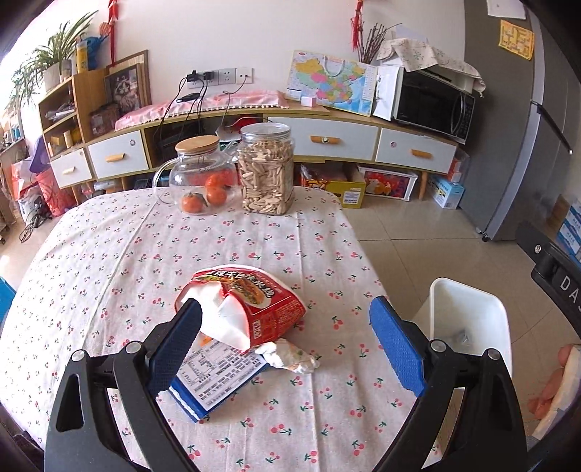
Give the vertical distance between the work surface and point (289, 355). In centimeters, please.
It's 3.2 cm up.
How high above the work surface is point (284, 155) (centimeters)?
It's 10.7 cm up.
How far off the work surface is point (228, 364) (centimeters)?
Its height is 2.1 cm.
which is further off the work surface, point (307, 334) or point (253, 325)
Point (253, 325) is higher.
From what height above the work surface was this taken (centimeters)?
The camera is at 23.6 cm.
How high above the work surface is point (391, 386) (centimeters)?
It's 0.0 cm up.
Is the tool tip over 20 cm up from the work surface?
No
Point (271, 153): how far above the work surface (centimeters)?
It's 11.3 cm up.
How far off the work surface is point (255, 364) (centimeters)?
Its height is 1.8 cm.
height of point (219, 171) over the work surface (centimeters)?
It's 7.1 cm up.
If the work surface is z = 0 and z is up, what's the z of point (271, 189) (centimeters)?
It's 4.7 cm up.
